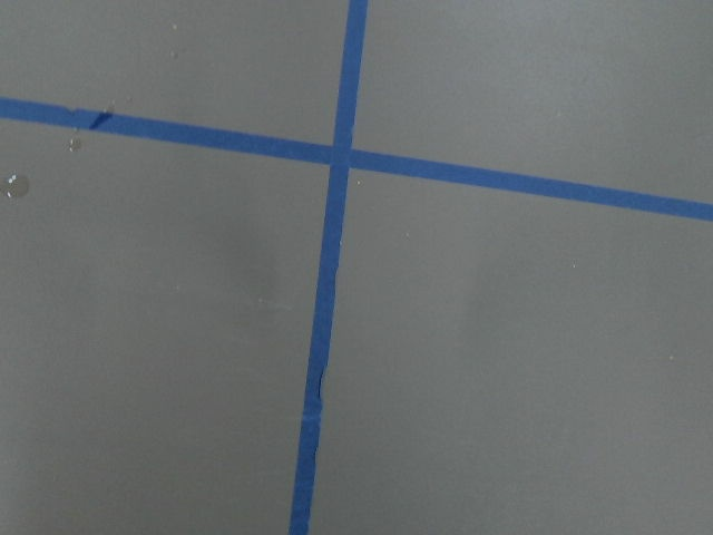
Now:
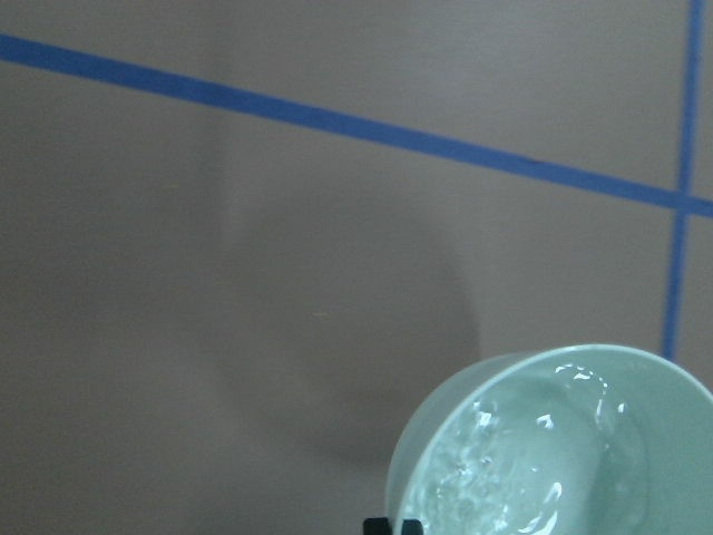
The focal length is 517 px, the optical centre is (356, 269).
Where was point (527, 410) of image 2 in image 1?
out of view
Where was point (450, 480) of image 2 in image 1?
out of view
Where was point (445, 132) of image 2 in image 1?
out of view
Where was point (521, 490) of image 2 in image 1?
out of view
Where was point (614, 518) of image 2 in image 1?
out of view
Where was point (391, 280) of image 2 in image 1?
out of view
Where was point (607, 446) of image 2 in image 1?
out of view
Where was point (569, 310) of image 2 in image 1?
out of view
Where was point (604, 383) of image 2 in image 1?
out of view
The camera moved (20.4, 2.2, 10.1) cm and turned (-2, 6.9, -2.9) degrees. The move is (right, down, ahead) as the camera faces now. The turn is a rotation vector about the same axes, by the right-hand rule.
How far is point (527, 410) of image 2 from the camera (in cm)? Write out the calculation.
In image 1: out of view, so can't triangulate
Depth ≈ 21.3 cm
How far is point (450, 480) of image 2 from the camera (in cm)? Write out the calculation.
In image 1: out of view, so can't triangulate
Depth ≈ 20.7 cm
